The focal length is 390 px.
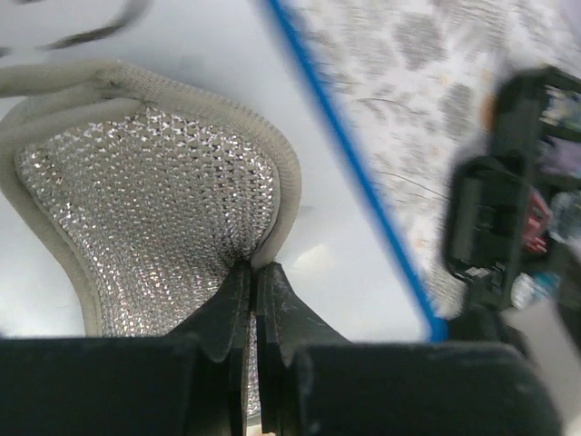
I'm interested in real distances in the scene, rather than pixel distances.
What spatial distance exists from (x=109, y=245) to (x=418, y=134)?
336mm

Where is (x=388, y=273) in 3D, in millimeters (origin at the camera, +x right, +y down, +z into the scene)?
(38, 22, 155)

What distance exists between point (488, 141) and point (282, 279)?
431 millimetres

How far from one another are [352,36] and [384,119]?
0.258 feet

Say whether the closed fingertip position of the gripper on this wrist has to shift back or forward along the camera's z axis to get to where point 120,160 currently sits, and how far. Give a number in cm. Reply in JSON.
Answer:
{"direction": "back", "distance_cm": 2.7}

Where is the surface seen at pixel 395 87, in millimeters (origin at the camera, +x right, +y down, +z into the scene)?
(97, -121, 369)

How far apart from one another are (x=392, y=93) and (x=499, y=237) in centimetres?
20.8

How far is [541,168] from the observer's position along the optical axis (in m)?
0.435

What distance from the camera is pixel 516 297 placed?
1.506 feet

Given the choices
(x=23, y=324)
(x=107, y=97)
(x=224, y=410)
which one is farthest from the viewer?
(x=23, y=324)

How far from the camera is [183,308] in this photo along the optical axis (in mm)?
153

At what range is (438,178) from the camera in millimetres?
425

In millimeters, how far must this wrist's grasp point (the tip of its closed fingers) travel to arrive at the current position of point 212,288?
20

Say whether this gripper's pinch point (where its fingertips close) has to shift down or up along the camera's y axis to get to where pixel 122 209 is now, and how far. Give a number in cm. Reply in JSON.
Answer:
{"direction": "up", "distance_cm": 2.3}

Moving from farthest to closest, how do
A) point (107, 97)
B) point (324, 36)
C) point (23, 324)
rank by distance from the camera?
point (324, 36) > point (23, 324) > point (107, 97)

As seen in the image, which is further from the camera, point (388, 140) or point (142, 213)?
point (388, 140)

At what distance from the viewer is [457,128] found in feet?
1.420

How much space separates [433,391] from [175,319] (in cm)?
14.0

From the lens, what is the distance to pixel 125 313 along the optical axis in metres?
0.153

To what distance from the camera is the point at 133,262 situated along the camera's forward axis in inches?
5.68

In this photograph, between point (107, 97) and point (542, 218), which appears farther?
point (542, 218)

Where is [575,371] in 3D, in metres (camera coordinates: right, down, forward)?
(0.115, 0.062, 0.163)

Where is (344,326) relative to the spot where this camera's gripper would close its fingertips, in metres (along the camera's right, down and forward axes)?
(0.034, 0.025, 0.016)

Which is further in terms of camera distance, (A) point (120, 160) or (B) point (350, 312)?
(B) point (350, 312)

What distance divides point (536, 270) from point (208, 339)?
19.90 inches

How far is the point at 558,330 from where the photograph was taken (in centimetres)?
17.3

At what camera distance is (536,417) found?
31mm
